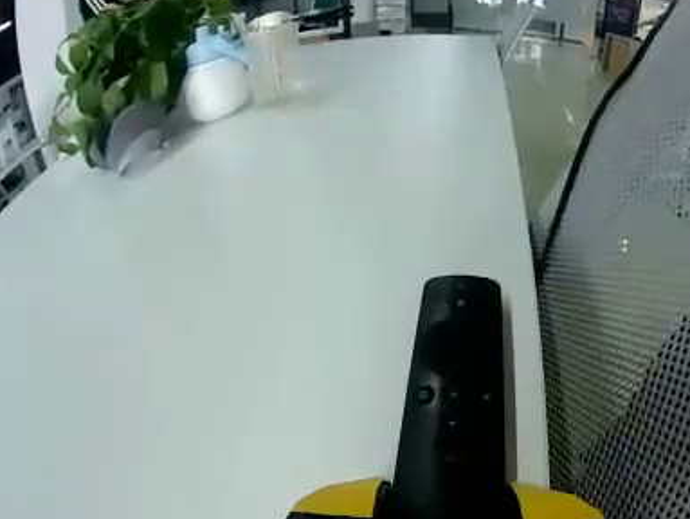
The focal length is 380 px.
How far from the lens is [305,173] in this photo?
32.4 centimetres

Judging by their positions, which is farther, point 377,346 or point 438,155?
point 438,155

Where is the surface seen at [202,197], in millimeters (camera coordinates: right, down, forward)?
(-133, -57, 331)

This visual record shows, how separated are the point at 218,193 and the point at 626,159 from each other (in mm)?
312

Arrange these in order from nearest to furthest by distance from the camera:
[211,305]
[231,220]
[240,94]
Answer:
[211,305] < [231,220] < [240,94]

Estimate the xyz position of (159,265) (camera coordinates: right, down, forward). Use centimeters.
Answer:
(-14.0, 0.2, 25.9)

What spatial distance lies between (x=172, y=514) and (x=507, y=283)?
0.196 m

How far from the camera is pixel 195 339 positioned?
0.196 meters

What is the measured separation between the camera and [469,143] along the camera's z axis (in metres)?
0.324

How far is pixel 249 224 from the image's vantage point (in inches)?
10.86

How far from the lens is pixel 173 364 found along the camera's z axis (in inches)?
7.29

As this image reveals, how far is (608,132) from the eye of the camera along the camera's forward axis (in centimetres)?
16.4

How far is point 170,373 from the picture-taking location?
181 mm

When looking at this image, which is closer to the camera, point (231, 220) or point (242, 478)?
point (242, 478)

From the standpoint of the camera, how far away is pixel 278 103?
1.770ft

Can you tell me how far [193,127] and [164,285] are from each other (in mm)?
396

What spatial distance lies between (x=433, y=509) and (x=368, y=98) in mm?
482

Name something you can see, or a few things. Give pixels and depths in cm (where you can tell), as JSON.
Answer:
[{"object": "potted plant", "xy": [134, 47]}, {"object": "remote control", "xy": [454, 444], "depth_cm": 10.2}, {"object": "white bottle", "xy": [218, 83], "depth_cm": 52.6}, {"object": "white table", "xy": [197, 300], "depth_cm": 22.1}]
